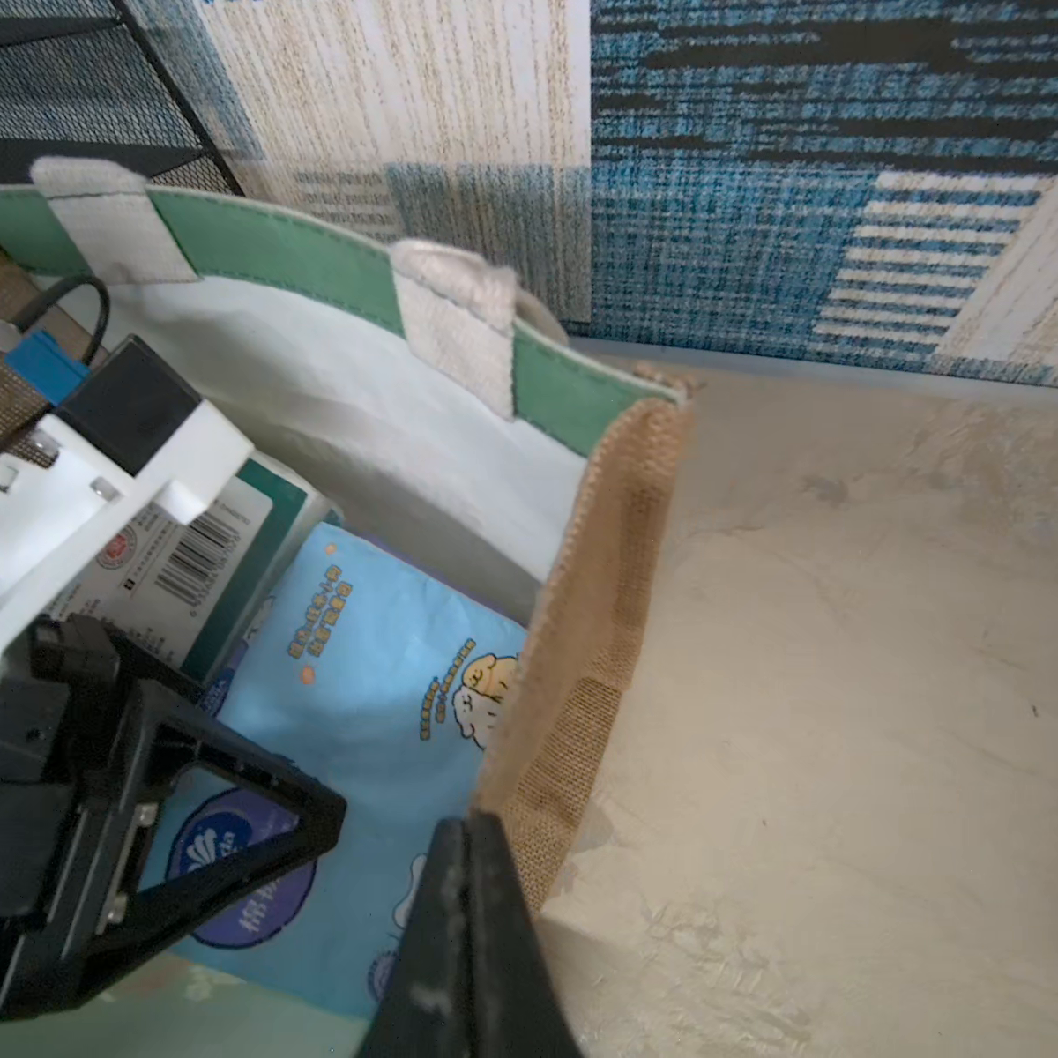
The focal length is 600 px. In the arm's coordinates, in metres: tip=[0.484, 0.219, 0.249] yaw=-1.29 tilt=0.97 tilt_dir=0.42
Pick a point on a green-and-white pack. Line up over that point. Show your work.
Green-and-white pack: pixel (214, 551)
Going straight down, the gripper lands at: (554, 866)
Error right in the picture ≈ -0.119 m
Error up in the picture ≈ 0.100 m
Picture right, in the arm's axes = (cos(yaw), sin(yaw)) = (cos(-1.29), sin(-1.29)) = (0.277, -0.961)
Picture up, in the arm's axes = (-sin(yaw), cos(yaw)) = (0.961, 0.277)
Move = error right · picture right + error up · picture up = -0.119 · (0.277, -0.961) + 0.100 · (0.961, 0.277) = (0.063, 0.142) m
New position = tip + move = (0.484, 0.219) + (0.063, 0.142) = (0.547, 0.361) m
Distance to move = √(0.063² + 0.142²) = 0.155 m
Lined up to begin with (within 0.02 m)? 0.155 ≥ 0.02, so no
